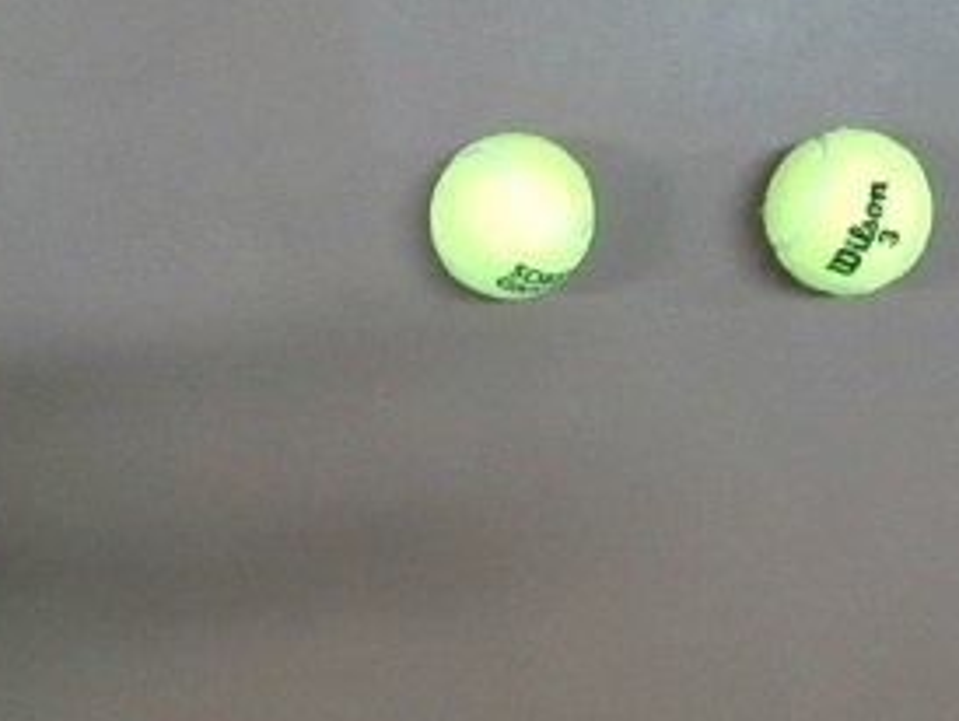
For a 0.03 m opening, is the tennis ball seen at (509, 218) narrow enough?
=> No
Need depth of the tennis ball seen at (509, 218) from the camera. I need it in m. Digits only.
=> 0.532
